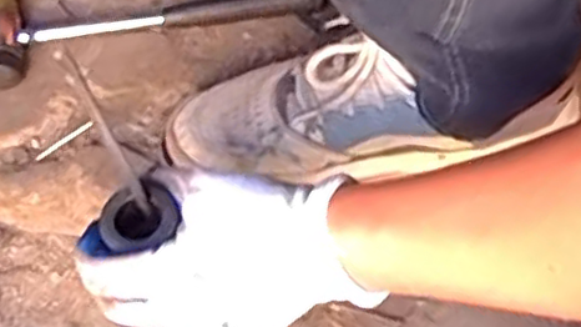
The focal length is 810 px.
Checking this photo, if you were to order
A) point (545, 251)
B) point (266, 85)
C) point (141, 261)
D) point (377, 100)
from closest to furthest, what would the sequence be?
1. point (545, 251)
2. point (141, 261)
3. point (377, 100)
4. point (266, 85)

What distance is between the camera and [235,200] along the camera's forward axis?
40.5 centimetres

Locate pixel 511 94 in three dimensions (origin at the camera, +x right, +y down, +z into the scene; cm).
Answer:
(11.9, -3.7, 44.0)

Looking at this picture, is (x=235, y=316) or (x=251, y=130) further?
(x=251, y=130)

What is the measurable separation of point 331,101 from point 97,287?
0.19m

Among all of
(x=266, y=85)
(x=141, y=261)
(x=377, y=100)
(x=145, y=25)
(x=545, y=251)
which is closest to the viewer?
(x=545, y=251)

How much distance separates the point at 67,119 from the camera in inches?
24.21

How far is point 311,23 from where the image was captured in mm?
663

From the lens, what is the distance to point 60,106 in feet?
2.02

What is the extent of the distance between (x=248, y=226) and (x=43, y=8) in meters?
0.36

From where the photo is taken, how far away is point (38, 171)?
1.946 ft

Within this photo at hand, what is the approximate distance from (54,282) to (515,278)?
15.80 inches

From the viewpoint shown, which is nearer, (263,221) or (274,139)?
(263,221)

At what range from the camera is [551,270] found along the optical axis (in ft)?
1.01

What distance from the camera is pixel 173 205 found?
41.0 centimetres

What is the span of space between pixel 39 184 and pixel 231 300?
0.25 metres

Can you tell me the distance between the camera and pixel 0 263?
0.62 meters

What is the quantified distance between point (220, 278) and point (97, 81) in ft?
0.93

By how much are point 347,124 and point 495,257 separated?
20.3 cm

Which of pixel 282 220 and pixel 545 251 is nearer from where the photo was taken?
pixel 545 251

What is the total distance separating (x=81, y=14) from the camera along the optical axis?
66.6 cm

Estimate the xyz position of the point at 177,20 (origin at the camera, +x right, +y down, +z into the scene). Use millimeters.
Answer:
(-91, -115, 649)

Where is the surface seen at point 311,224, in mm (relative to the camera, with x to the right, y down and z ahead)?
(10, 29, 395)
